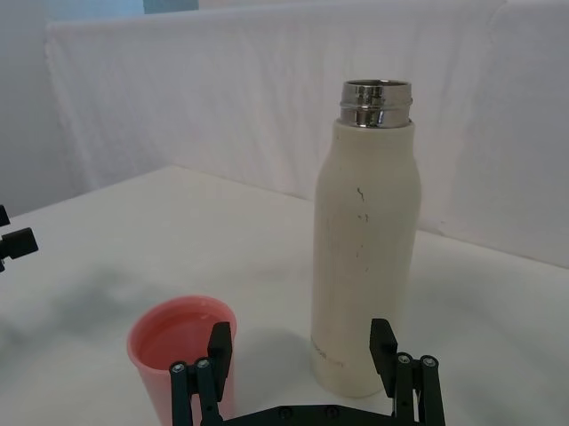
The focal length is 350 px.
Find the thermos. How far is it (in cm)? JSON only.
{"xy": [364, 267], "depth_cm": 20.5}
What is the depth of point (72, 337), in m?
0.342
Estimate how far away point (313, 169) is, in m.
0.594
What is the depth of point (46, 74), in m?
0.864
